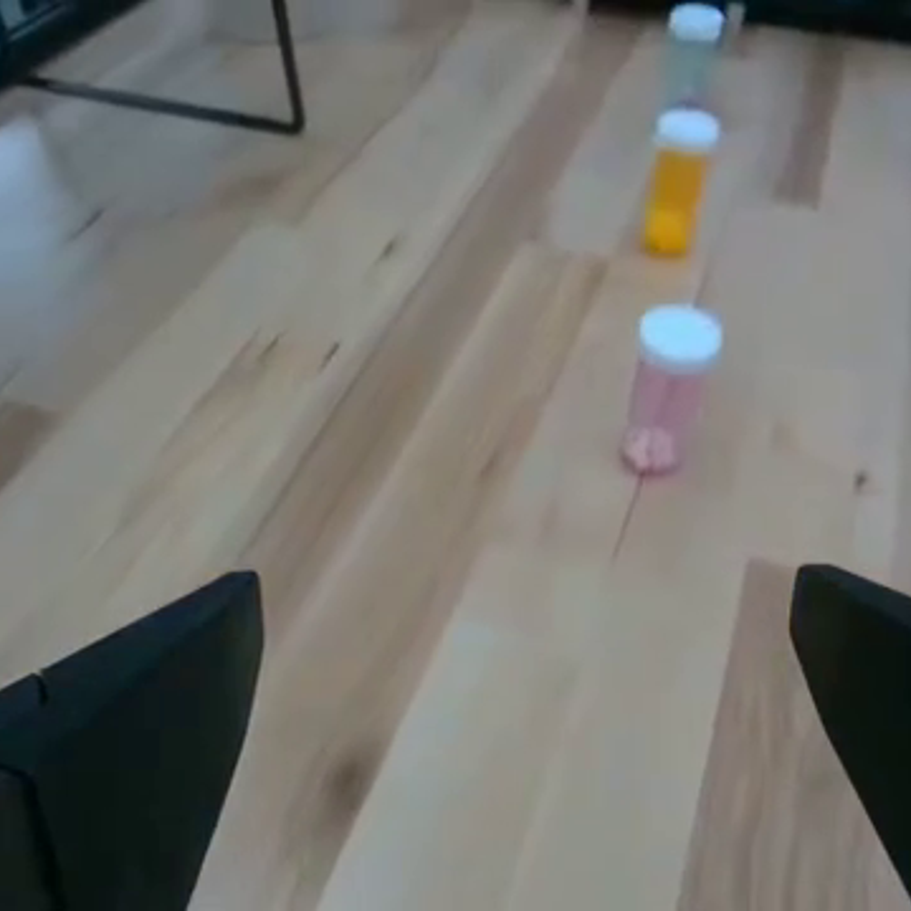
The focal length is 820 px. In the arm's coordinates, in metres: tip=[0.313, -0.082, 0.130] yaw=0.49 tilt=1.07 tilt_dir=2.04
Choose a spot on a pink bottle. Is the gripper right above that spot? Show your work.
Pink bottle: at (669, 383)
Spot straight below the gripper: (477, 891)
Error right in the image ≈ 0.063 m
Error up in the image ≈ 0.139 m
Image right, in the arm's axes = (cos(yaw), sin(yaw)) = (cos(0.49), sin(0.49)) = (0.882, 0.471)
Image up, in the arm's axes = (-sin(yaw), cos(yaw)) = (-0.471, 0.882)
Move = error right · image right + error up · image up = 0.063 · (0.882, 0.471) + 0.139 · (-0.471, 0.882) = (-0.010, 0.152) m
Target = tip + move = (0.313, -0.082) + (-0.010, 0.152) = (0.303, 0.070) m
Length of the move = √((-0.010)² + 0.152²) = 0.152 m
Lined up (within 0.02 m)? 0.152 ≥ 0.02, so no
